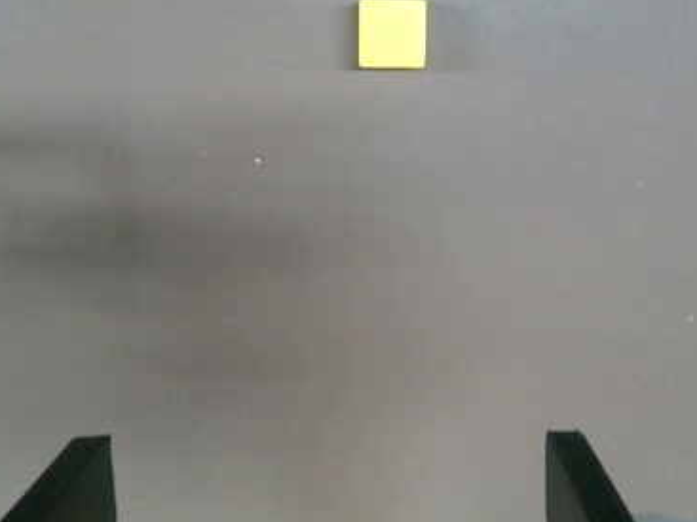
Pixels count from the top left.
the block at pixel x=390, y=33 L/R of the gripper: right
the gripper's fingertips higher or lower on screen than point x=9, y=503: higher
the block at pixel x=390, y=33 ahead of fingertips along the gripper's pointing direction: 398 mm
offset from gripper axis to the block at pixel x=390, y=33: right: 23 mm, up: 123 mm
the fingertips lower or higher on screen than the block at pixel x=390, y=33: lower
